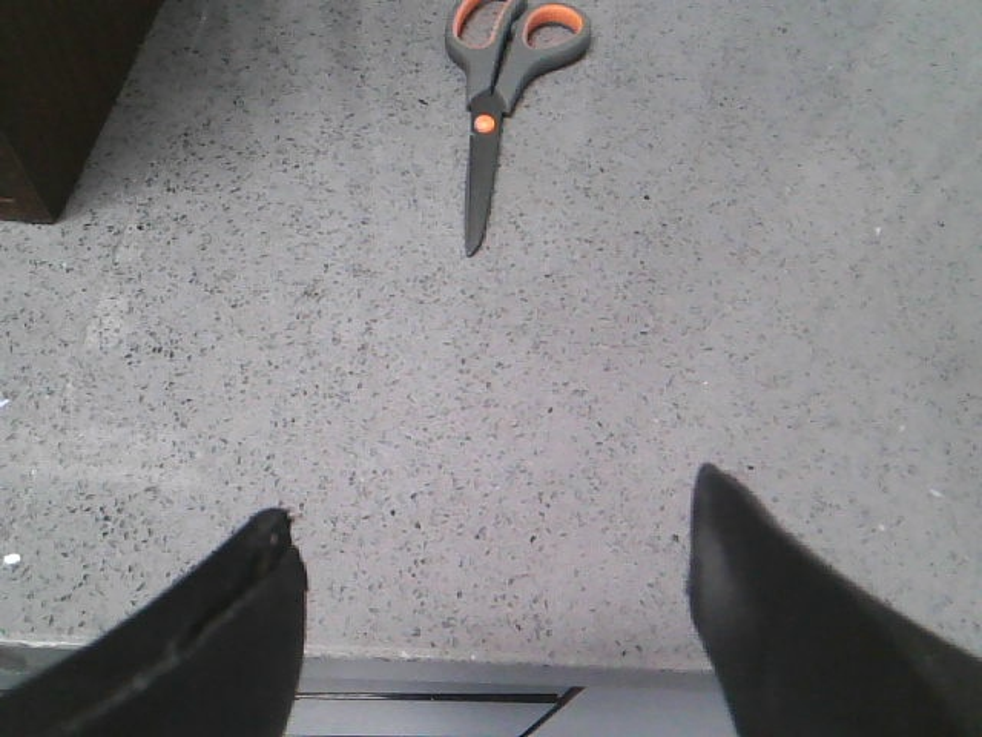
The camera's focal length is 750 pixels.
Measured at the fingertips, my distance to the scissors is 34.4 cm.
